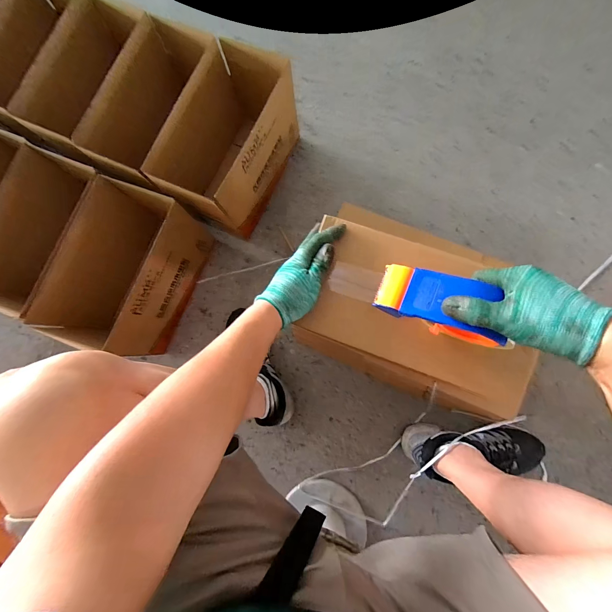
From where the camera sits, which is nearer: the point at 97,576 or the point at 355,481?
the point at 97,576

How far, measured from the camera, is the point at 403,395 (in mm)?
712

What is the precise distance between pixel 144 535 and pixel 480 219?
876 millimetres

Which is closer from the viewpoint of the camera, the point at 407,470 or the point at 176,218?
the point at 176,218

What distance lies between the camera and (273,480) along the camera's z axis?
70.3 centimetres

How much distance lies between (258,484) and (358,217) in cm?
56.7

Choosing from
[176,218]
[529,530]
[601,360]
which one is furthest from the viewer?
[176,218]

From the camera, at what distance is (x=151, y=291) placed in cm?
61.0

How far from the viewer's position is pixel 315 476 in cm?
68.6

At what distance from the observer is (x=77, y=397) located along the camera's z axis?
275 mm

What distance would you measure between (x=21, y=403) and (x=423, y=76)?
3.558 feet

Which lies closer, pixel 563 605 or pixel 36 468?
pixel 36 468

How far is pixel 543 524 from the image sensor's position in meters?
0.364

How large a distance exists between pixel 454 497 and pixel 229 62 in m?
1.116

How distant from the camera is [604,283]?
687 millimetres

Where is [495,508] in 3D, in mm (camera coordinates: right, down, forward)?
(282, 301, 431)

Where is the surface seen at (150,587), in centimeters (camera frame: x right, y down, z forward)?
(-10.5, 19.1, 19.7)

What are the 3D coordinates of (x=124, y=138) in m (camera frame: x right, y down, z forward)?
(-0.452, -0.418, 0.723)

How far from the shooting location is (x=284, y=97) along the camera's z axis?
63.9 cm

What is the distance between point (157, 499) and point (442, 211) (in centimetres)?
80.9

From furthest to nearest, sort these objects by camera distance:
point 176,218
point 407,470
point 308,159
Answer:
point 308,159 → point 407,470 → point 176,218

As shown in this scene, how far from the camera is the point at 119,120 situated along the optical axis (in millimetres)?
701

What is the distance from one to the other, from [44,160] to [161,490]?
33.09 inches
